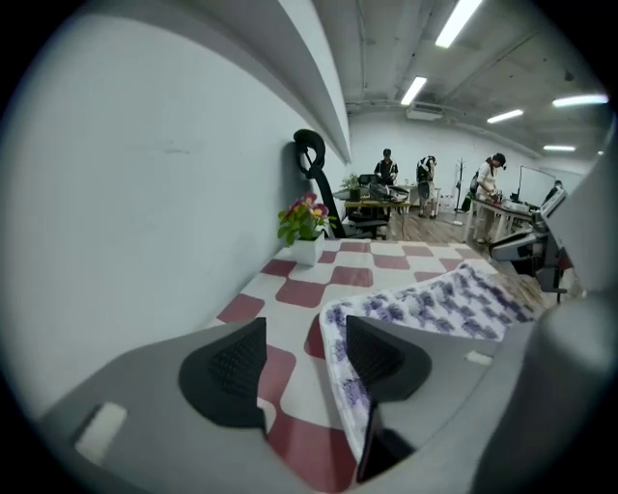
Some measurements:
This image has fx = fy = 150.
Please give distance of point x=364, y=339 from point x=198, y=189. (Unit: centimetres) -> 32.6 centimetres
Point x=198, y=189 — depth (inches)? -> It's about 8.9 inches away.
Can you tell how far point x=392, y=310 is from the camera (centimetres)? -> The depth is 17.2 centimetres.
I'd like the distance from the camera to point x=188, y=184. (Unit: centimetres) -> About 20.7 centimetres.
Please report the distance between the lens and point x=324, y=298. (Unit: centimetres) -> The depth is 24.3 centimetres.
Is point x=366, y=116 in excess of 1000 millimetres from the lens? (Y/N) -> Y.
